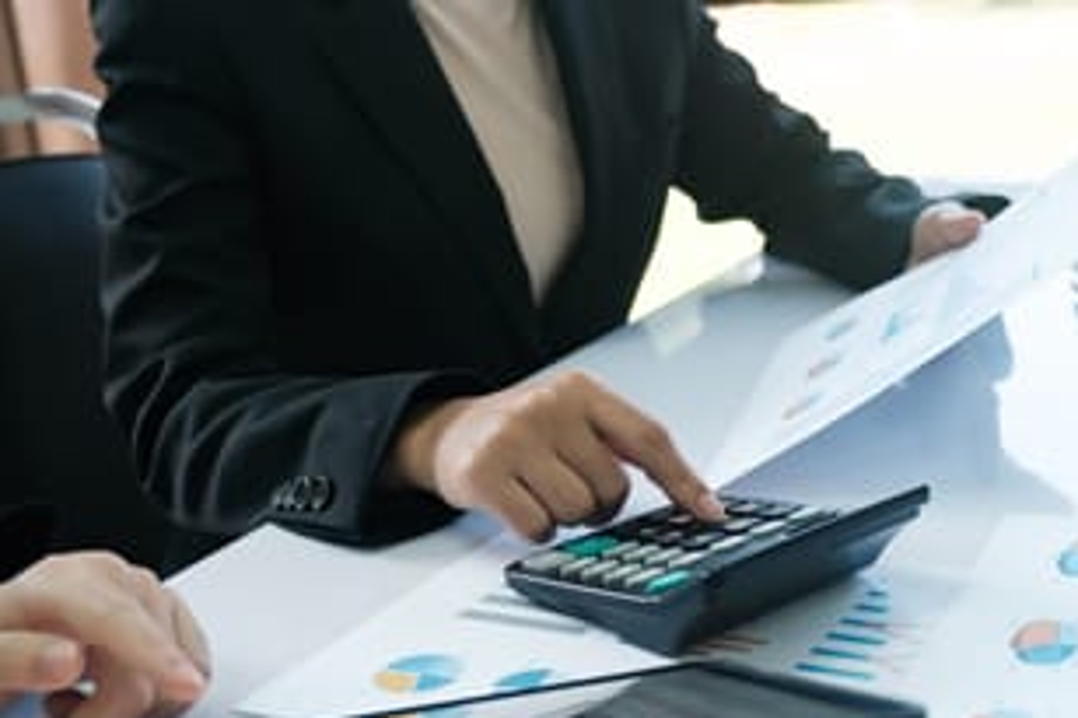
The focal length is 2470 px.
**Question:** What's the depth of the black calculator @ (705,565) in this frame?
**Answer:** 0.773 metres

